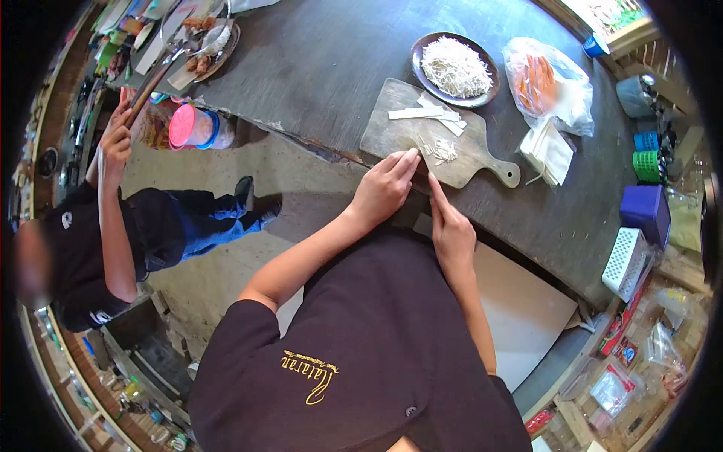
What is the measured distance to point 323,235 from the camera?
386mm

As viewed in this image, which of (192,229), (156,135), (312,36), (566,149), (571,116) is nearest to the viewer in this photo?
(571,116)

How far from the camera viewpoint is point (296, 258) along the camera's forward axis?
37.3 cm

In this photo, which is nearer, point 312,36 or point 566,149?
point 566,149

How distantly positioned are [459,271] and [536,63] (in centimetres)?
47.2

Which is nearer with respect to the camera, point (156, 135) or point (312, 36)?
point (312, 36)

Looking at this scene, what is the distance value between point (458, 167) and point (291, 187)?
3.880 feet

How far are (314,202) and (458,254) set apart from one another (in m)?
1.208

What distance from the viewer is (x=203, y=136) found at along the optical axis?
113.3 centimetres

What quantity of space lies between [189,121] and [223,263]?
1.076 meters

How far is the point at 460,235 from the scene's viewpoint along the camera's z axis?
0.346 m

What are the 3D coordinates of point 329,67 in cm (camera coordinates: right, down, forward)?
(-7.3, -33.8, 38.5)

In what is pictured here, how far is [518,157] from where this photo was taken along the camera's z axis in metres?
0.389

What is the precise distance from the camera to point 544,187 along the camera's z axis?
39.8 centimetres

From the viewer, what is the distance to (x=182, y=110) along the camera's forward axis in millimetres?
911

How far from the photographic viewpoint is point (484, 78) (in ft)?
1.142

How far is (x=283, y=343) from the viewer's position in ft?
0.770

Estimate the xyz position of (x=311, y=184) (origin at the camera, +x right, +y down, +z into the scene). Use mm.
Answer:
(-339, -301, 1422)

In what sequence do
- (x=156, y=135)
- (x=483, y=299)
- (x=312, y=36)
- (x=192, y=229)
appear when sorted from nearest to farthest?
(x=312, y=36) < (x=483, y=299) < (x=192, y=229) < (x=156, y=135)

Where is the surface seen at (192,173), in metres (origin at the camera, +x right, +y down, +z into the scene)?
(-1.429, -0.490, 1.486)

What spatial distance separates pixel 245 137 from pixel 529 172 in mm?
1629

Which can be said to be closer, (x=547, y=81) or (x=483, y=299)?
(x=547, y=81)

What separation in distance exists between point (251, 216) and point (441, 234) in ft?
4.225
